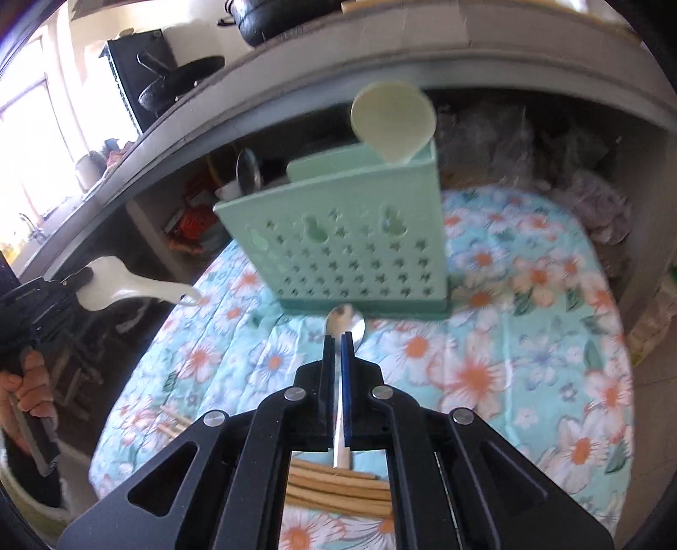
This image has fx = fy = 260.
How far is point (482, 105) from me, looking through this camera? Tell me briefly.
37.4 cm, roughly.
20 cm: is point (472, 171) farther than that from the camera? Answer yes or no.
yes
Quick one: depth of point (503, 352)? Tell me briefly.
16.7 cm or so.
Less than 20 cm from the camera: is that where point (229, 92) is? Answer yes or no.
no
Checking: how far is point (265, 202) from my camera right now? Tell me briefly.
Somewhere near 17.5 cm.
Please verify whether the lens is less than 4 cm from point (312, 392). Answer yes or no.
no
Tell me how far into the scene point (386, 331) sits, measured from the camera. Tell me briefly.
22.1 cm from the camera.
